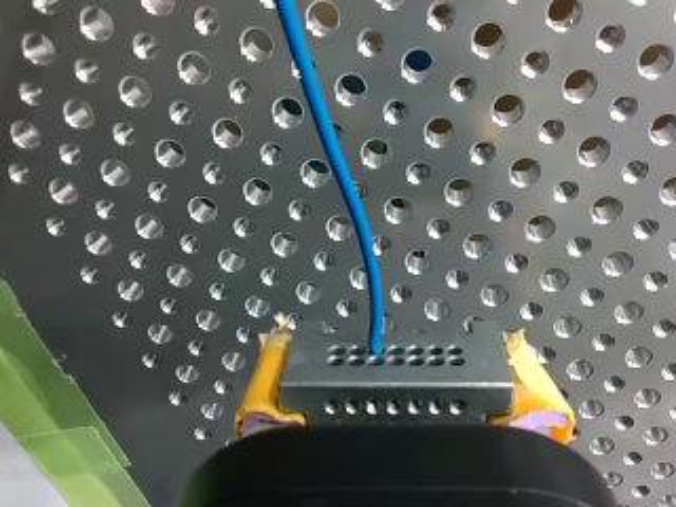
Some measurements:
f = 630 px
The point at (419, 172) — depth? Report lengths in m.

0.197

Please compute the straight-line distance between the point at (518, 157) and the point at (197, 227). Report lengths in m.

0.105

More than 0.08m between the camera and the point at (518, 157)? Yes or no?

yes

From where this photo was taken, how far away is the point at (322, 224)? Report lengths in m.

0.206

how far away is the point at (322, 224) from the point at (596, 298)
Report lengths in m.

0.095

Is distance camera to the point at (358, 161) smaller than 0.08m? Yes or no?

no

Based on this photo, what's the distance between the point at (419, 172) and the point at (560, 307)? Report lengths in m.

0.068

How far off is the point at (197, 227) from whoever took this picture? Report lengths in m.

0.213

